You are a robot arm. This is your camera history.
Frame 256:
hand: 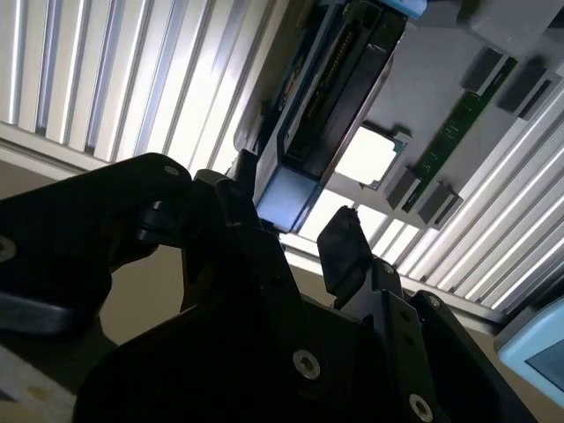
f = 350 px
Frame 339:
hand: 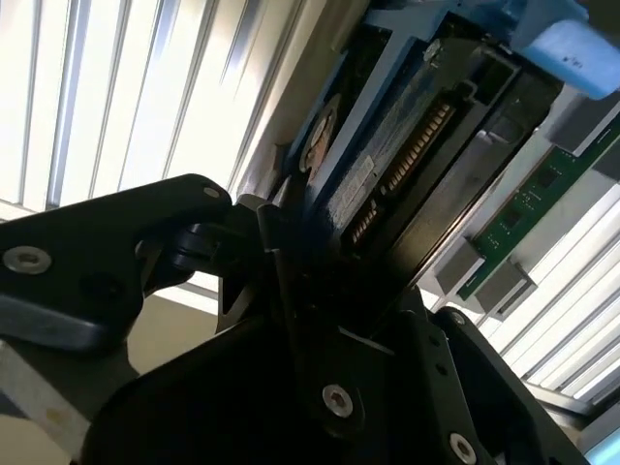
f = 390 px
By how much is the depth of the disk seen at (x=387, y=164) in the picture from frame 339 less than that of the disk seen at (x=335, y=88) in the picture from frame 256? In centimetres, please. 3.3 cm
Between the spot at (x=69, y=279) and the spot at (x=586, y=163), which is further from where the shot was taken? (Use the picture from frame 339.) the spot at (x=586, y=163)
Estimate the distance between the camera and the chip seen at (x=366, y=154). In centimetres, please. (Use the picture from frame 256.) about 29.3 cm
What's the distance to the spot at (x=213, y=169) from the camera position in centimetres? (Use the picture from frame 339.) about 24.6 cm
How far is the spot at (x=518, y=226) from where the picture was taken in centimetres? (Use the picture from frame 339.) about 23.3 cm
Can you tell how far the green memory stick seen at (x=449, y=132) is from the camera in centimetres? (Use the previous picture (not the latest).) about 28.1 cm
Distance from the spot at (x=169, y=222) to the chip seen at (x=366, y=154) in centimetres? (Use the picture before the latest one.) about 22.4 cm
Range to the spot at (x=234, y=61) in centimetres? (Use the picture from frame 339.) about 21.2 cm
